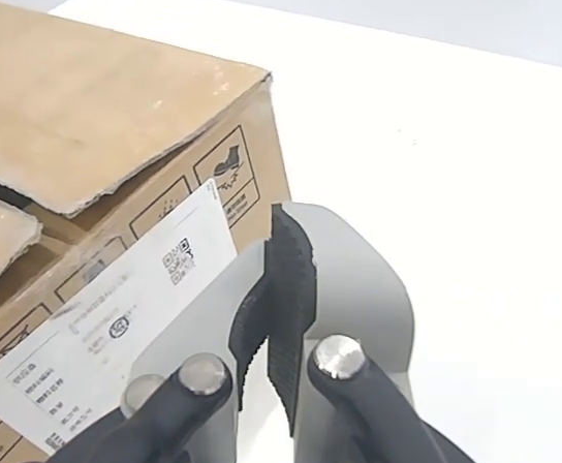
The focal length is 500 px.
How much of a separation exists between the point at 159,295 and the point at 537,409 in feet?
0.71

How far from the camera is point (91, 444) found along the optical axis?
77mm

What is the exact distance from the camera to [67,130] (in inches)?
8.81

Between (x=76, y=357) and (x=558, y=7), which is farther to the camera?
(x=558, y=7)

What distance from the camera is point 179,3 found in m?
0.70

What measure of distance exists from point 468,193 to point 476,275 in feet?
0.25

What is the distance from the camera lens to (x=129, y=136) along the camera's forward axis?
214 mm

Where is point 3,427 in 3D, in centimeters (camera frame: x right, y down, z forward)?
(-11.0, 7.7, 18.9)

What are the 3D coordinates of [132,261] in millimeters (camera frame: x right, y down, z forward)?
(-65, 14, 211)

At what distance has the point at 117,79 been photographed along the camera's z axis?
0.25 metres

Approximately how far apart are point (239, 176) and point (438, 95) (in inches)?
11.52

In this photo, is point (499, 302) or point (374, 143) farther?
point (374, 143)

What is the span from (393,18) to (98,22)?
133.0 centimetres

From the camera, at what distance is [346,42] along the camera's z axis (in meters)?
0.55

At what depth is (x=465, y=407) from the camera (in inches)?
10.94

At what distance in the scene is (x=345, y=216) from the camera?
38.7 centimetres

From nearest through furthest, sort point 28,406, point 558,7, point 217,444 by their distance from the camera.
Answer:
point 217,444
point 28,406
point 558,7

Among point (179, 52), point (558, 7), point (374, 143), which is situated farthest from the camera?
point (558, 7)

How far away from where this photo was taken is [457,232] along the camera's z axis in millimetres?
359

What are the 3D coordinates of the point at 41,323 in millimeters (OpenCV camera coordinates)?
(-92, 36, 185)

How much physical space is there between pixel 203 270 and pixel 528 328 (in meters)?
0.20

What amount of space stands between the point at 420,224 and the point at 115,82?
0.23m

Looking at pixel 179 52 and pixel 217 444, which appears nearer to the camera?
pixel 217 444
